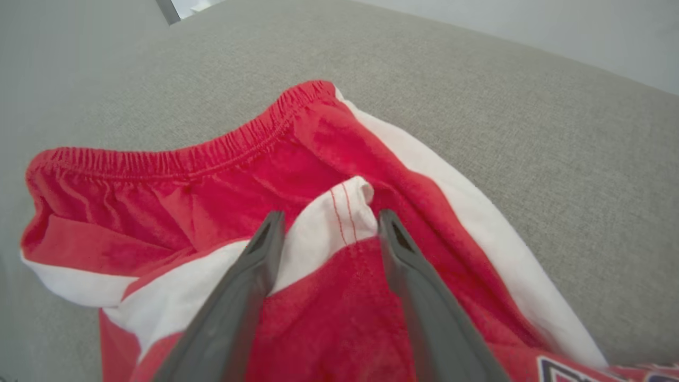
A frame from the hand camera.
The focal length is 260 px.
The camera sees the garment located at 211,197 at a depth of 15.3 centimeters.
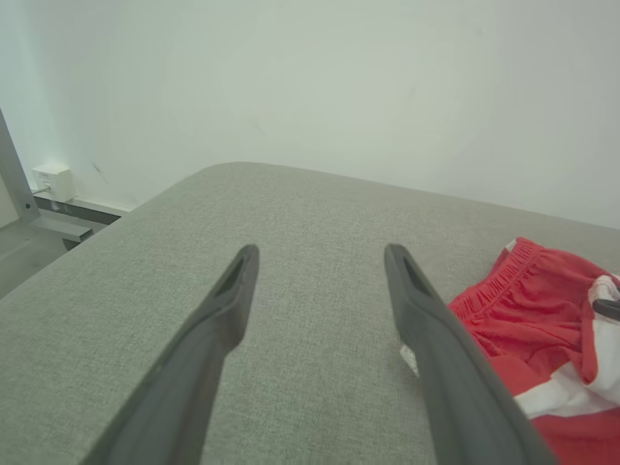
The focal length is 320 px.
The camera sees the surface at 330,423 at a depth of 18.4 centimeters.
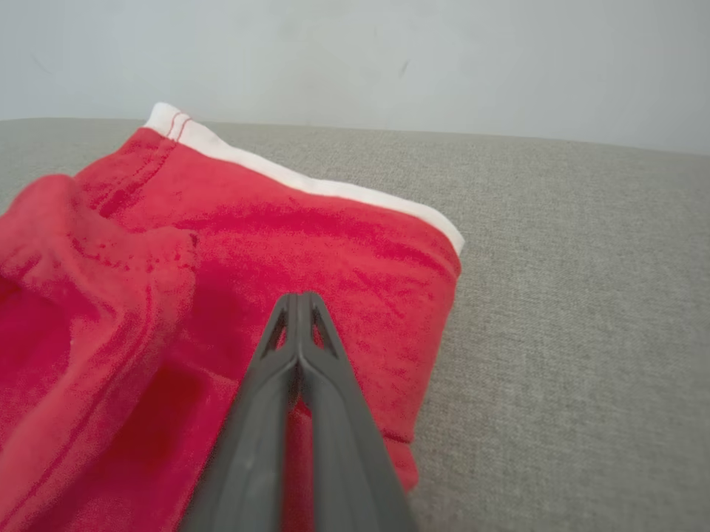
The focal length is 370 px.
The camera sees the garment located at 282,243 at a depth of 13.6 centimeters.
